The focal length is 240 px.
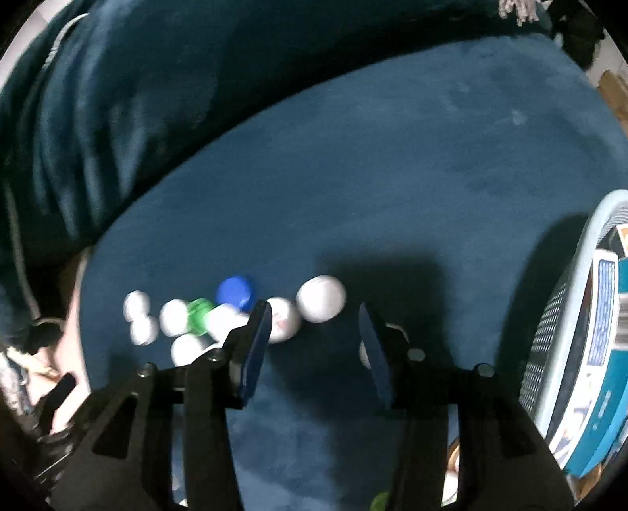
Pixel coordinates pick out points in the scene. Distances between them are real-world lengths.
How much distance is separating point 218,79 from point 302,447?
349 millimetres

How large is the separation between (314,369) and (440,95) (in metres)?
0.29

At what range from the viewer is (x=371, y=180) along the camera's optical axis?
0.19 meters

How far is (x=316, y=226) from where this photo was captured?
0.626 feet

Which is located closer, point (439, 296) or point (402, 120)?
point (439, 296)

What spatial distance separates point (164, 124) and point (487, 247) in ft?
1.12

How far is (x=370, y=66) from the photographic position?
0.746ft

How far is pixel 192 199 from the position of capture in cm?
23.6

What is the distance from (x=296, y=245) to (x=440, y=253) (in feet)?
0.36

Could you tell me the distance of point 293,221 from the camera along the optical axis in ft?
0.65

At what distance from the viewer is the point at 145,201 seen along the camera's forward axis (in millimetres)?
267

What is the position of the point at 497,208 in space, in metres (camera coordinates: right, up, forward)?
(0.147, 0.038, 0.153)

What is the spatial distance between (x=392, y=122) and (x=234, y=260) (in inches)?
7.62

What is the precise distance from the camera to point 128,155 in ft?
0.73

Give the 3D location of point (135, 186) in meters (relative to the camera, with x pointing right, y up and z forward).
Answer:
(-0.244, 0.096, 0.260)

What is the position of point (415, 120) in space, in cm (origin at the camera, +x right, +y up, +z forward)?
(9.7, 12.8, 19.3)

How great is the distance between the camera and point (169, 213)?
9.52 inches

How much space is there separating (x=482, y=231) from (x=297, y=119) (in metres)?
0.21

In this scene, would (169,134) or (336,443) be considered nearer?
(336,443)

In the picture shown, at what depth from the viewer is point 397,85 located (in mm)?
210
